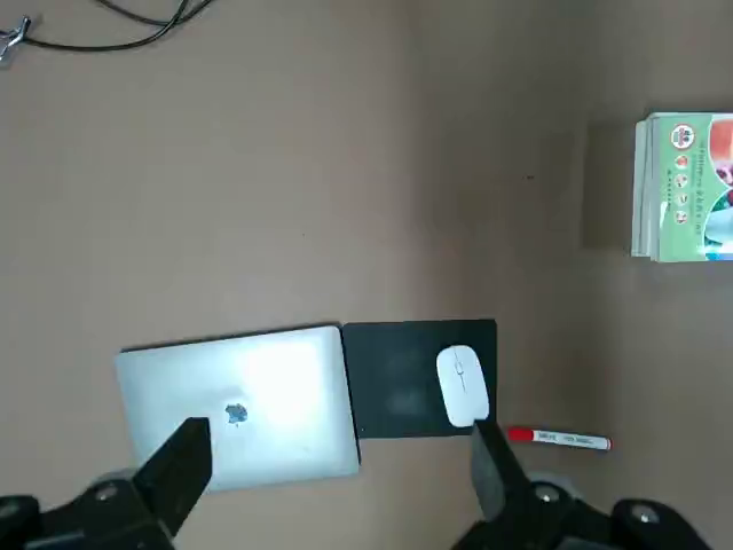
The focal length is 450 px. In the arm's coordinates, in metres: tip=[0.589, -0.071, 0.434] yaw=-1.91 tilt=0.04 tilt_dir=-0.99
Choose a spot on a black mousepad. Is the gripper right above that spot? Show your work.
Black mousepad: at (391, 355)
Where the gripper would land: (360, 287)
Offset right in the image ≈ 0.041 m
Offset up in the image ≈ -0.093 m
Image right, in the arm's axes = (cos(yaw), sin(yaw)) = (cos(-1.91), sin(-1.91)) = (-0.333, -0.943)
Image up, in the arm's axes = (-sin(yaw), cos(yaw)) = (0.943, -0.333)
Move = offset right · image right + offset up · image up = 0.041 · (-0.333, -0.943) + (-0.093) · (0.943, -0.333) = (-0.101, -0.008) m
Target = tip + move = (0.589, -0.071) + (-0.101, -0.008) = (0.488, -0.079) m
Length of the move = √((-0.101)² + (-0.008)²) = 0.101 m
Lined up (within 0.02 m)? 0.101 ≥ 0.02, so no
